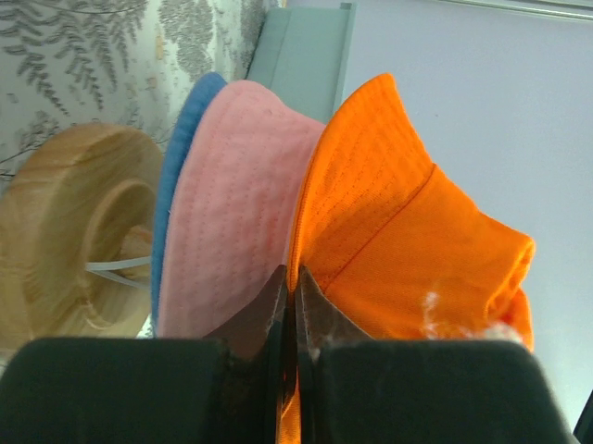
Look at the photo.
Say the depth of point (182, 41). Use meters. The depth is 0.308 meters.
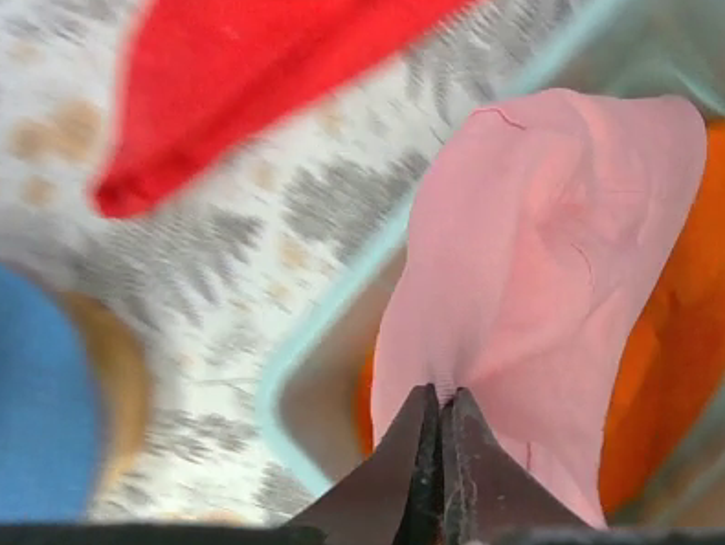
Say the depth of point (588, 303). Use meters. The depth is 0.169 meters.
